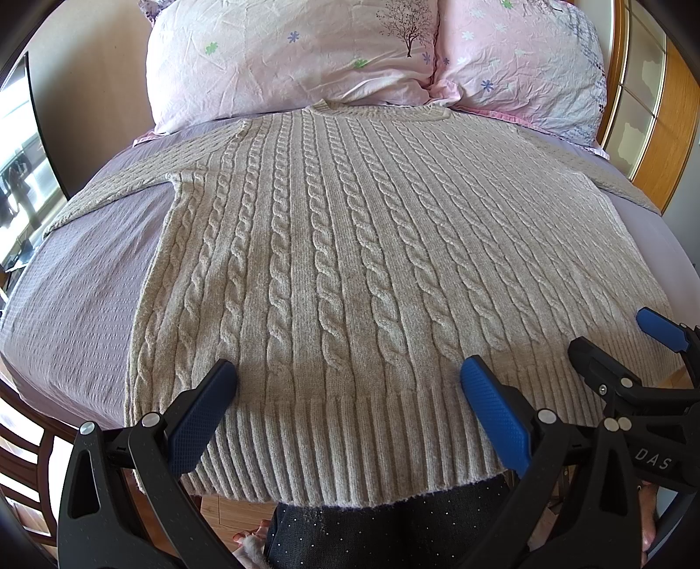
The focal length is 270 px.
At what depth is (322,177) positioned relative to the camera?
0.19 m

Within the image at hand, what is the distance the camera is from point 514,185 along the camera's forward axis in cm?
19.9

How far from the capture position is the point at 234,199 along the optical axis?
0.577ft

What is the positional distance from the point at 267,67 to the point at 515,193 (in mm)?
372

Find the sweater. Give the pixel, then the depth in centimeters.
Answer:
(341, 245), 14.8 centimeters

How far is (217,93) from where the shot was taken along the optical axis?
0.29 meters

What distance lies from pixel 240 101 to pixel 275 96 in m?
0.06

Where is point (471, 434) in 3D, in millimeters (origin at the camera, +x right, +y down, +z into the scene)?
(49, 60, 90)

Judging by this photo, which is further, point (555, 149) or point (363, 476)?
point (555, 149)

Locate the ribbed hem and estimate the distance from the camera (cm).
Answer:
(350, 442), 9.0 cm

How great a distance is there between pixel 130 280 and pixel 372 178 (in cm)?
19.2

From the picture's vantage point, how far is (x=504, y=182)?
0.20 metres

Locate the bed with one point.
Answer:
(78, 280)

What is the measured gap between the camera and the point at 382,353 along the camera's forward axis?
112 millimetres

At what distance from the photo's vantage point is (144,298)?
0.12 m

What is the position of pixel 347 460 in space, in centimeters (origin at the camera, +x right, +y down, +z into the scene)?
(-0.2, 6.6, 8.6)

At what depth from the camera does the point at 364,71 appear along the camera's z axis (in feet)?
1.05

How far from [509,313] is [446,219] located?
0.240ft

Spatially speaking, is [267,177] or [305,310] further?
[267,177]

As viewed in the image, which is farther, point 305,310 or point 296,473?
point 305,310
